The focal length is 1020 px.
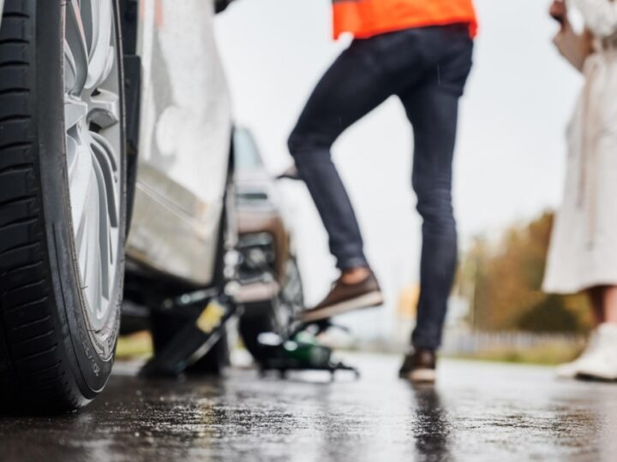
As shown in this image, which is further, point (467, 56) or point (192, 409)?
point (467, 56)

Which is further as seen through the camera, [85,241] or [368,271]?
[368,271]

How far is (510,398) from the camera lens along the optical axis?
2.95m

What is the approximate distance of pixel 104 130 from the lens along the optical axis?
83.7 inches

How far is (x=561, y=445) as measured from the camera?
1.55 m

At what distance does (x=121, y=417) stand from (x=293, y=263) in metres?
4.65

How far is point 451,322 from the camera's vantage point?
43.2 meters

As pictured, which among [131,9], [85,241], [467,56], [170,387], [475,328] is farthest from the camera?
[475,328]

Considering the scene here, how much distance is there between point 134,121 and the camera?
2.38 meters

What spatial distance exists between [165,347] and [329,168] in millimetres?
1029

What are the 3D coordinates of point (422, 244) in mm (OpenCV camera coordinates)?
(448, 52, 4023)

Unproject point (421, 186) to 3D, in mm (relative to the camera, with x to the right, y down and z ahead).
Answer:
(439, -172, 3969)

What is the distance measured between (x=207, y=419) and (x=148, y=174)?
2.95ft

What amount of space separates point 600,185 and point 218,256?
1.91m

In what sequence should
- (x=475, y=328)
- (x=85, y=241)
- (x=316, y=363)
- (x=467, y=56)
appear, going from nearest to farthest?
(x=85, y=241) → (x=467, y=56) → (x=316, y=363) → (x=475, y=328)

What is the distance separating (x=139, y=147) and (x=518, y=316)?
126ft

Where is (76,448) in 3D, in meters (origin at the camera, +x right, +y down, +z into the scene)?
(-0.30, 0.28, 1.33)

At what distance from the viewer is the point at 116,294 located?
6.86 ft

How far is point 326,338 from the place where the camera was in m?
5.15

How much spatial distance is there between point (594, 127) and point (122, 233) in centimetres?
337

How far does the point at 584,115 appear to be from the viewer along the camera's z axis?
502cm

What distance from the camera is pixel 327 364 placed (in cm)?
473

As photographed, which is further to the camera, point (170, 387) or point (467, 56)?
point (467, 56)
